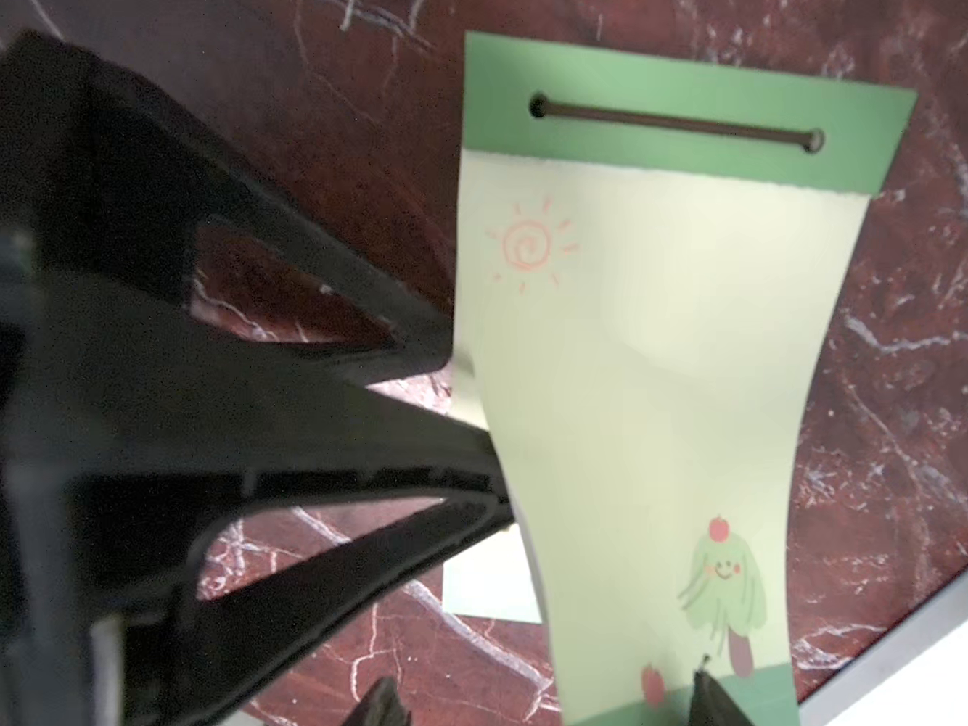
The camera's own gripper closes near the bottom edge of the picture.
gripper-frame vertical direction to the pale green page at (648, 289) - up
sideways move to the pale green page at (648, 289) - 2.6cm right
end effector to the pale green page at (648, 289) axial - 6.4cm
